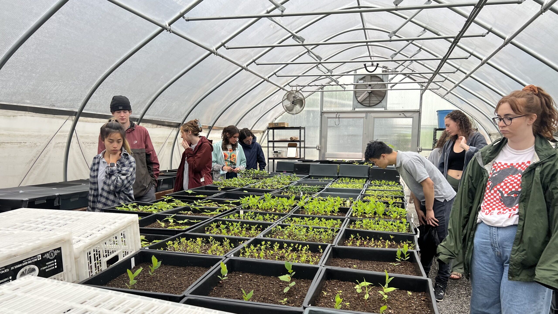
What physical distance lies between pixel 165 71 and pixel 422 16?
15.8 feet

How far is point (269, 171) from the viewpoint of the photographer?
1189 cm

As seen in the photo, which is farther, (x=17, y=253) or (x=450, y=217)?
(x=450, y=217)

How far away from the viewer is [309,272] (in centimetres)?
158

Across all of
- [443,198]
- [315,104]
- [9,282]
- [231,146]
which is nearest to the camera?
[9,282]

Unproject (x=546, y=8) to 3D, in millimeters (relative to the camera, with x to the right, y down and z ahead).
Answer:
(2794, -1551, 3381)

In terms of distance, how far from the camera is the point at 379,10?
3.82m

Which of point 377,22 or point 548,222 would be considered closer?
point 548,222

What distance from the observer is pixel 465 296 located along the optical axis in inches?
117

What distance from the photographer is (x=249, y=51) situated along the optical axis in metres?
6.57

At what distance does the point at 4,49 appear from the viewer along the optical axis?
3332mm

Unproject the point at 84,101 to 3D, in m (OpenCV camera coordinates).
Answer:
(-2.77, -0.79, 4.61)

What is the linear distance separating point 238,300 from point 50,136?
4289 mm

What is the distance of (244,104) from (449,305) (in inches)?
290

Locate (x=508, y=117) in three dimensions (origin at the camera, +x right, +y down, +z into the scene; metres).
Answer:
(1.11, -0.19, 1.56)

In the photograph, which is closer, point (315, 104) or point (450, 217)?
point (450, 217)

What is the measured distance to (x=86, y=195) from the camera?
3.53 metres

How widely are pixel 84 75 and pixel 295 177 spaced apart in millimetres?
3349

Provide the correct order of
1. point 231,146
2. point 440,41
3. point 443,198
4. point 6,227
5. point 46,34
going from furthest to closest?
1. point 440,41
2. point 231,146
3. point 46,34
4. point 443,198
5. point 6,227

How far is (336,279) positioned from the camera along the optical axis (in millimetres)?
1576

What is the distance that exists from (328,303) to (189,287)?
58 centimetres

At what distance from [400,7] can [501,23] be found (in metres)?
1.95

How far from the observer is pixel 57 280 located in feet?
3.76
